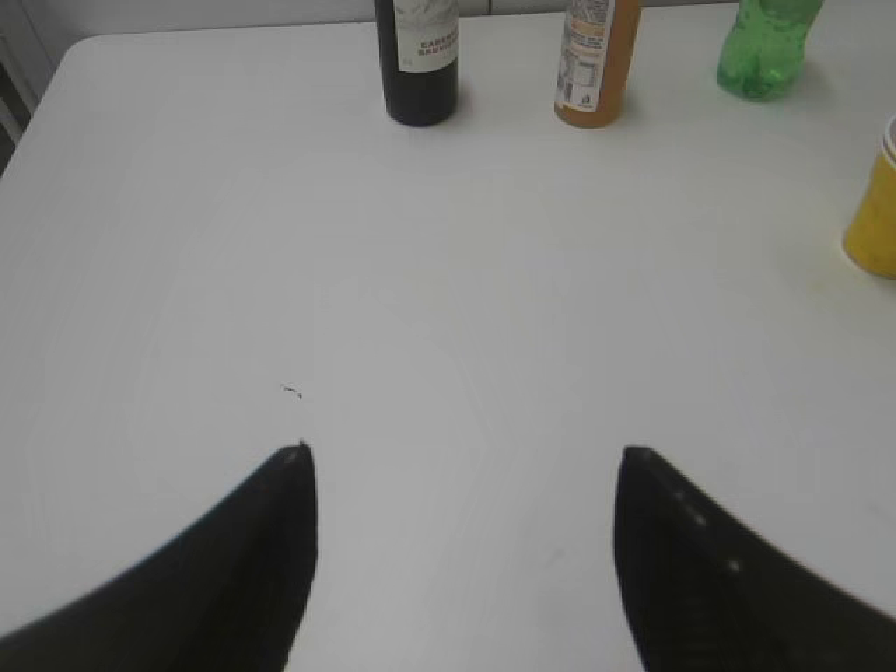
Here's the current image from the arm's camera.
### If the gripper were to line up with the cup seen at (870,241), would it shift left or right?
Right.

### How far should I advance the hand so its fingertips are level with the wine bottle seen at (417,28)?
42.1 cm.

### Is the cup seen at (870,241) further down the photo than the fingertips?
No.

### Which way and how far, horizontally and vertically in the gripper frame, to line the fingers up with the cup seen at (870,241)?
25.5 cm right and 3.5 cm down.

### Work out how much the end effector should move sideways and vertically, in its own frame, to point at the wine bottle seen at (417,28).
2.9 cm left and 9.2 cm up.

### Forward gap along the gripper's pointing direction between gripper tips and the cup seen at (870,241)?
32.0 cm.

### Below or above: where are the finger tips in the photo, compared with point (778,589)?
Above.

